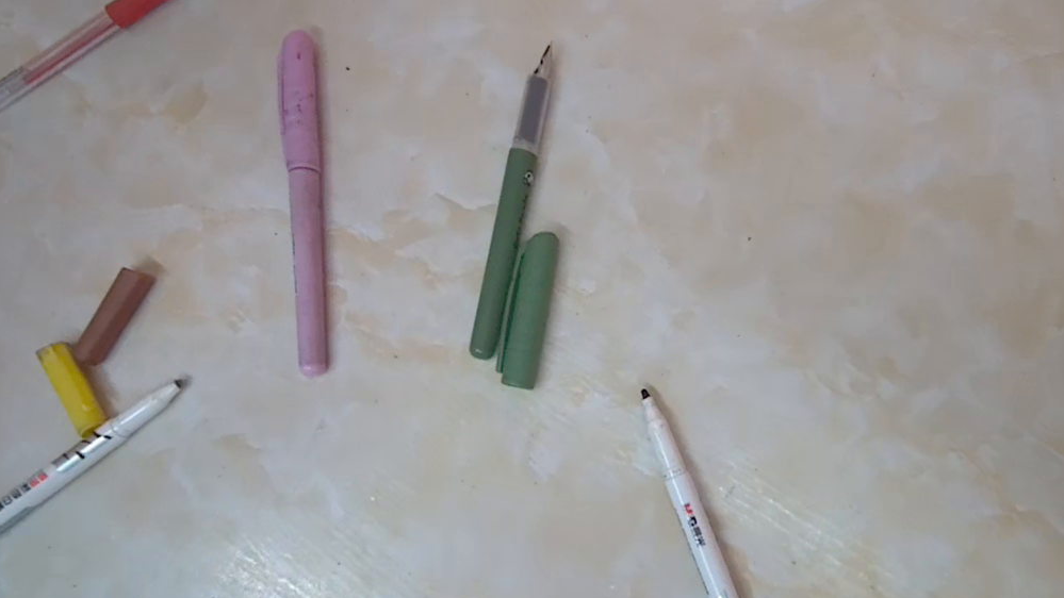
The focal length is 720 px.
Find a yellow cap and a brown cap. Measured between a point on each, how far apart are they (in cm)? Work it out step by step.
Yellow cap: at (72, 387), depth ≈ 29.5 cm
Brown cap: at (115, 313), depth ≈ 30.0 cm
Gap in the image plane ≈ 3.2 cm
Depth gap = 30.0 − 29.5 = 0.5 cm
Straight-line distance = √(gap in the image plane² + depth gap²) = √(3.2² + 0.5²) = 3.2 cm
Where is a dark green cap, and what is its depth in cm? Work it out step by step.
Position in the image: (530, 313)
Edges: (516, 386), (544, 232)
Span in pixels = √((544 − 516)² + (386 − 232)²) = 157 px
Real span ≈ 5.7 cm
Depth = focal length × real span / span in pixels = 720 × 5.7 / 157 = 26.1 cm
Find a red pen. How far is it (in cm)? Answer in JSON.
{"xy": [101, 26], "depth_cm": 32.4}
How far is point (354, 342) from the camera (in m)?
0.294
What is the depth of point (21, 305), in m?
0.315
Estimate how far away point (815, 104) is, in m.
0.285
